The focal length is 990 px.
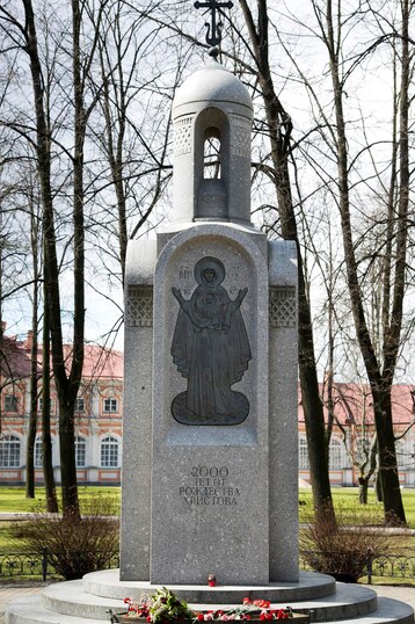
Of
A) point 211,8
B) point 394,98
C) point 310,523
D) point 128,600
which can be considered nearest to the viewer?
point 128,600

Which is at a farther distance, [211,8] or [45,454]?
[45,454]

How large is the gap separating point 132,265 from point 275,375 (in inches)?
77.8

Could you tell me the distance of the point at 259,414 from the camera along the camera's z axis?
1047cm

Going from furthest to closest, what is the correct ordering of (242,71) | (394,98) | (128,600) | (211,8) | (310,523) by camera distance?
(394,98), (242,71), (310,523), (211,8), (128,600)

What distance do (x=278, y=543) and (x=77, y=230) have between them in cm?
1057

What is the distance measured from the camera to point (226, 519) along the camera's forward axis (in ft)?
33.7

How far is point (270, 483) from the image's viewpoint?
10623mm

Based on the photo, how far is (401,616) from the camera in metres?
9.74

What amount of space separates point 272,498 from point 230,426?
2.99 feet

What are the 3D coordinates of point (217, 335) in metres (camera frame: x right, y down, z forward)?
(0.11, 0.25, 10.62)

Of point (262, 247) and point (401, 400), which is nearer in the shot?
point (262, 247)

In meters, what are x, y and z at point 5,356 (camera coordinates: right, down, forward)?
(-4.99, 1.10, 24.44)

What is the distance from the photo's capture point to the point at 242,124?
11.4m

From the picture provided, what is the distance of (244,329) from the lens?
35.0ft

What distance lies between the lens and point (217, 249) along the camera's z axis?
10804mm

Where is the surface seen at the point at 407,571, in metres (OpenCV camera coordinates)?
(3.32, 4.30, 16.36)

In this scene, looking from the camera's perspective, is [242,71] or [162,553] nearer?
[162,553]

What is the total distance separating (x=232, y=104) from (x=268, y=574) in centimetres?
518

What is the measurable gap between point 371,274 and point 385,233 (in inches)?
66.8

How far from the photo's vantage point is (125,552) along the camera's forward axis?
10.5 m

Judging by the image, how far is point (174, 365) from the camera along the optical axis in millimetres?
10624

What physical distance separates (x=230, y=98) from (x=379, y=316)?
60.8ft
